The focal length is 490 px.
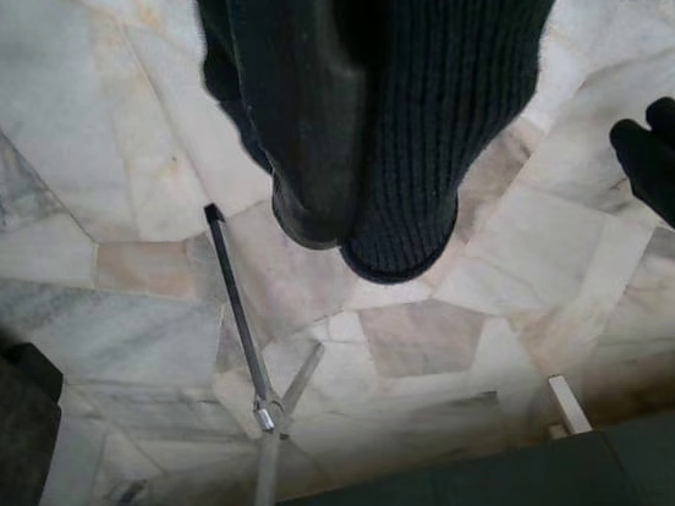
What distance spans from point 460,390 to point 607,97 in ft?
2.14

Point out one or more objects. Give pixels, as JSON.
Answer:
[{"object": "dark knitted garment", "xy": [443, 97]}]

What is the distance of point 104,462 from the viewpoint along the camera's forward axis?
1093 mm

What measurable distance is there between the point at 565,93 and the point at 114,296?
0.79 meters

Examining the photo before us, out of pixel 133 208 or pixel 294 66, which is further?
pixel 133 208

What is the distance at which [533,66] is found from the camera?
71 mm

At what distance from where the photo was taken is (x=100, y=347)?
0.90 m

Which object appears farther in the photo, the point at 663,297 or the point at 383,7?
the point at 663,297

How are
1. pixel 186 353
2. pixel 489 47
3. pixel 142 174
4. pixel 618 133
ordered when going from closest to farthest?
1. pixel 489 47
2. pixel 618 133
3. pixel 142 174
4. pixel 186 353

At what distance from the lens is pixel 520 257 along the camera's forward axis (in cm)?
87.1

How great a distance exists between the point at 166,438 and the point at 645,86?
1.10 metres

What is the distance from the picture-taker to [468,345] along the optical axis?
98.5 cm

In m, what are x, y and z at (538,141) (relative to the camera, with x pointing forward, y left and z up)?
(0.743, -0.306, 0.170)

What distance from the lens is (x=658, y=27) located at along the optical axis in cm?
65.0

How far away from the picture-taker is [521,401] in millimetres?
1114

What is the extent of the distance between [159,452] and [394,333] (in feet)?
1.99

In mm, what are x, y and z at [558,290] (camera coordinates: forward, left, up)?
(924, -420, -71)

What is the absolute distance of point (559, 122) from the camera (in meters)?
0.73
